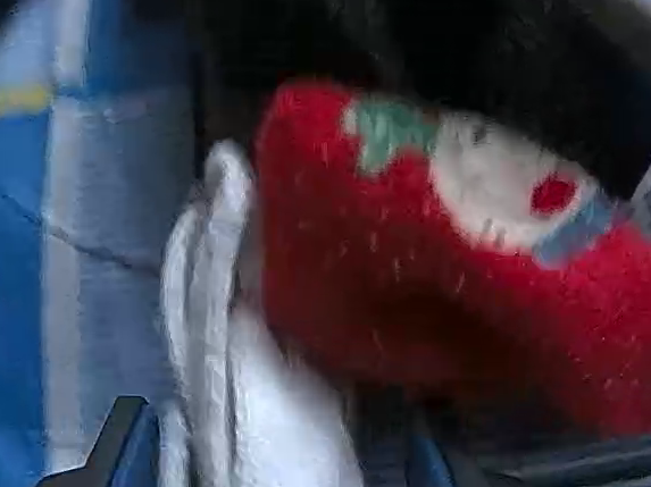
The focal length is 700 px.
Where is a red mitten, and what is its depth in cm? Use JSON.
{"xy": [437, 251], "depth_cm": 9.8}
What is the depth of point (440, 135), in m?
0.103
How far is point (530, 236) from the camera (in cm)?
9.9
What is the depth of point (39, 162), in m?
0.175
